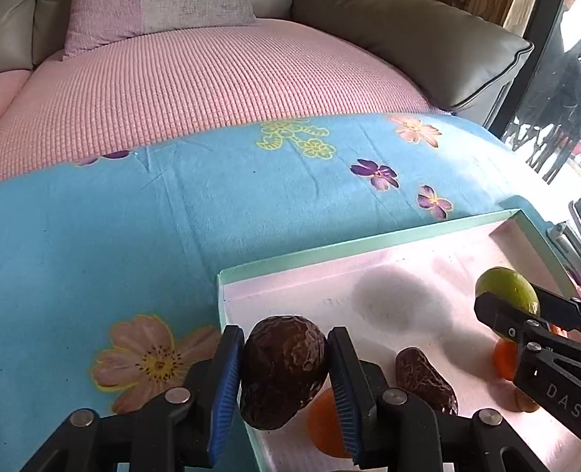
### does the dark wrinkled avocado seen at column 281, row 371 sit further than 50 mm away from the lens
yep

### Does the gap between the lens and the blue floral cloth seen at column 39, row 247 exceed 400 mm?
nope

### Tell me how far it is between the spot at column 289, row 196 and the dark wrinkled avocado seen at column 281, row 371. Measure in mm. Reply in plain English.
The straight-line distance between the spot at column 289, row 196 and the dark wrinkled avocado seen at column 281, row 371 is 179 mm.

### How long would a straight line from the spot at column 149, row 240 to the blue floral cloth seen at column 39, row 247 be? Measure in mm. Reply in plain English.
Between the spot at column 149, row 240 and the blue floral cloth seen at column 39, row 247, the distance is 93 mm.

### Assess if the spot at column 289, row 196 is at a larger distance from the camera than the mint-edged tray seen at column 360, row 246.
yep

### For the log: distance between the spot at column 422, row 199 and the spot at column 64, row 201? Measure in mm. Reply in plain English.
A string stretched from the spot at column 422, row 199 to the spot at column 64, row 201 would measure 319 mm.

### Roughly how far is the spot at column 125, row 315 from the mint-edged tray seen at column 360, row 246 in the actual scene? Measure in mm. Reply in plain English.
The spot at column 125, row 315 and the mint-edged tray seen at column 360, row 246 sit about 154 mm from each other.

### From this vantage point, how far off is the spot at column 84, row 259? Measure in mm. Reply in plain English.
The z-distance from the camera to the spot at column 84, row 259 is 193 mm.

